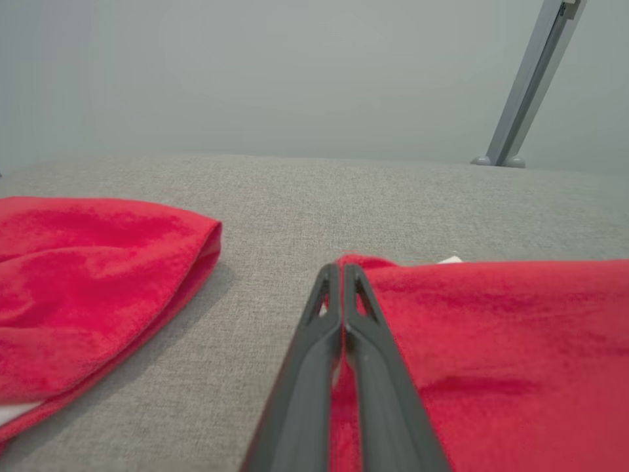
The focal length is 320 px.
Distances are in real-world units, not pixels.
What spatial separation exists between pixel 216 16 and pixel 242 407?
519 mm

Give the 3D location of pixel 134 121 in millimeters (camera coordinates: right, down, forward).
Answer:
(-305, -195, 582)

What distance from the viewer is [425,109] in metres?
0.532

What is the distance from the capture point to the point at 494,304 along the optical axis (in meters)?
0.144

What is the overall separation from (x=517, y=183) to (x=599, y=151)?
470 millimetres

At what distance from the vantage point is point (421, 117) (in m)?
0.541

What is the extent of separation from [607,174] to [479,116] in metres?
0.324

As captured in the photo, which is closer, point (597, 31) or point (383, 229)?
point (383, 229)

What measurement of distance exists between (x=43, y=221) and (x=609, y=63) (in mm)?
727

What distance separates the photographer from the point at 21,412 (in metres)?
0.118

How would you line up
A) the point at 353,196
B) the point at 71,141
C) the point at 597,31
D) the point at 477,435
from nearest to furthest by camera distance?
the point at 477,435 → the point at 353,196 → the point at 597,31 → the point at 71,141

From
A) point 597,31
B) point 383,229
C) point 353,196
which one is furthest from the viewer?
point 597,31

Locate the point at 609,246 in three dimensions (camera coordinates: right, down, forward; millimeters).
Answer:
(212, 7, 206)

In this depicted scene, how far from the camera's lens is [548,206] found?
24.5 cm

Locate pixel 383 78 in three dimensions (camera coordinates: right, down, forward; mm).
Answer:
(109, -249, 506)

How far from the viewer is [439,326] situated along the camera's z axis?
14.1 centimetres

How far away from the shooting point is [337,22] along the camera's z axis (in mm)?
463

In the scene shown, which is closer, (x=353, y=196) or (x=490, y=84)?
(x=353, y=196)

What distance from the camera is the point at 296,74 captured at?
0.513m

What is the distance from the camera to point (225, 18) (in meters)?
0.472

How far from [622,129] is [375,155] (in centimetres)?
46.1

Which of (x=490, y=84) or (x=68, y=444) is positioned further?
(x=490, y=84)

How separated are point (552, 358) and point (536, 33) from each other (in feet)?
1.743
